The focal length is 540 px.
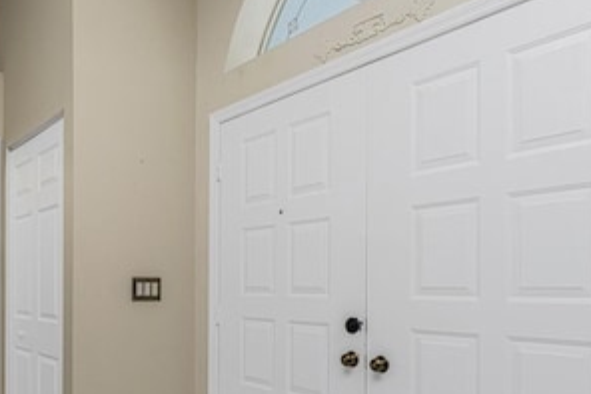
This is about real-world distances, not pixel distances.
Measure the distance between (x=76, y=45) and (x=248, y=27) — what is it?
85 centimetres

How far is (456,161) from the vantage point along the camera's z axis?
1917 mm

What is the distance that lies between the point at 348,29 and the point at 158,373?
1.84m

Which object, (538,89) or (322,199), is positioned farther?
(322,199)

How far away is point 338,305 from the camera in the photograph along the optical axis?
217cm

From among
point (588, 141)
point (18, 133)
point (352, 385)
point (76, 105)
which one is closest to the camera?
point (588, 141)

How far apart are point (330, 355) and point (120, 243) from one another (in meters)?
1.18

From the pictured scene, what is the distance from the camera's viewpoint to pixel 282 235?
2.45m

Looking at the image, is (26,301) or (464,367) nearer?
(464,367)

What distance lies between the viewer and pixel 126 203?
265 centimetres

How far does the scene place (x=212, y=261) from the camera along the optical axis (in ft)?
9.12

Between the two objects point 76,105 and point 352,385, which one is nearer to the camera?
point 352,385

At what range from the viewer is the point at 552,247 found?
168 cm

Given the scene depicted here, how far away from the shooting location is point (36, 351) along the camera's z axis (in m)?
2.71

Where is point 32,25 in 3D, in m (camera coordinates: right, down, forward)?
(-1.47, -0.93, 2.98)

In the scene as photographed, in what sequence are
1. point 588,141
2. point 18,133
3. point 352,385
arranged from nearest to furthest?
point 588,141, point 352,385, point 18,133

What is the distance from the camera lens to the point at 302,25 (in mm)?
2702

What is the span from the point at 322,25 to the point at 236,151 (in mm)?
690

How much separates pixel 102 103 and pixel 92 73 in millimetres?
144

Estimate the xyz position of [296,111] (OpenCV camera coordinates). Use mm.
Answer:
(-18, -352, 2460)

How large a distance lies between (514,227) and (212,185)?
5.04ft

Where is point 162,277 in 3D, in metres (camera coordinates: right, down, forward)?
(-0.71, 0.43, 2.75)

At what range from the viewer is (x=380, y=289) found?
2.04 metres
